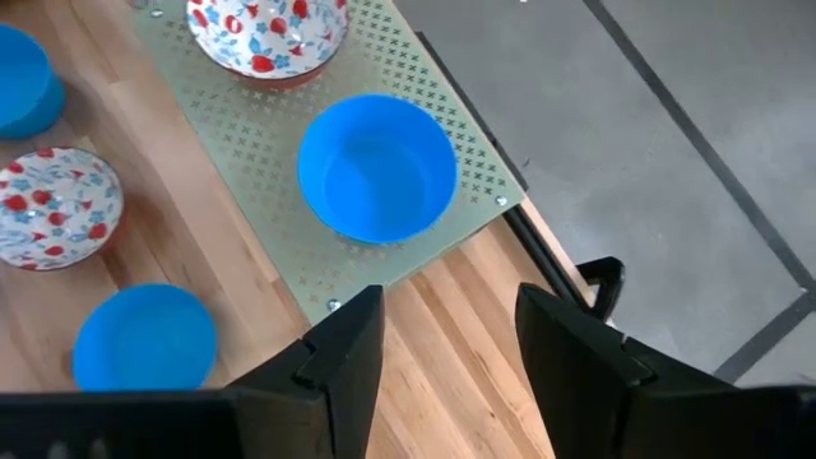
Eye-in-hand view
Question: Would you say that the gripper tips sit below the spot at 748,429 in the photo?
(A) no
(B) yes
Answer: A

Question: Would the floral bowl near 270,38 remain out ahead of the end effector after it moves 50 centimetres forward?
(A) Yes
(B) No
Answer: B

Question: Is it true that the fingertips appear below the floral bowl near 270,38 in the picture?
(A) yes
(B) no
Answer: A

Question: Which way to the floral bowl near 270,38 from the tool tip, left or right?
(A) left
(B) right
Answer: A

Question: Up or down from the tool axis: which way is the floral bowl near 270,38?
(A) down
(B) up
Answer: B

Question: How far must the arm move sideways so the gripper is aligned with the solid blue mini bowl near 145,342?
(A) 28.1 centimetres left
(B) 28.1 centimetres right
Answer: A

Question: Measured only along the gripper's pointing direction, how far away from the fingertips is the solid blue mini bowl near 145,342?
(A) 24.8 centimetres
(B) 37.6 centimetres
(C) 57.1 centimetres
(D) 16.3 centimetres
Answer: A

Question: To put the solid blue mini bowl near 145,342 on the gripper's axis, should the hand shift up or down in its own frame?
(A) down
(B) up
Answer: A

